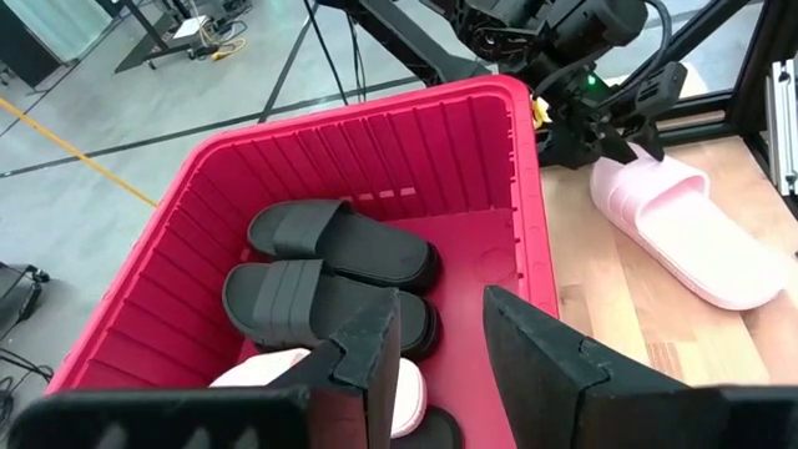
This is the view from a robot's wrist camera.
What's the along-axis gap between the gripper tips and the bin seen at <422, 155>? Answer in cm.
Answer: 43.8 cm
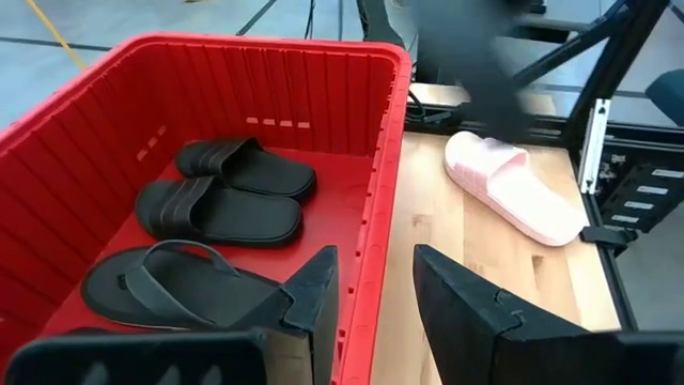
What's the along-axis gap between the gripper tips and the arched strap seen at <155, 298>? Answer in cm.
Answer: 24.3 cm
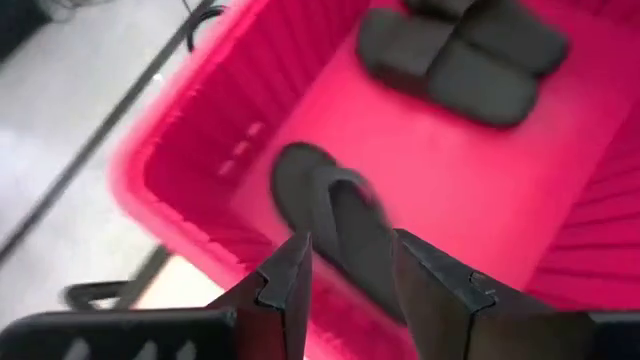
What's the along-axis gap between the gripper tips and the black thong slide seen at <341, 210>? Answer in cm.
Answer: 28.9 cm
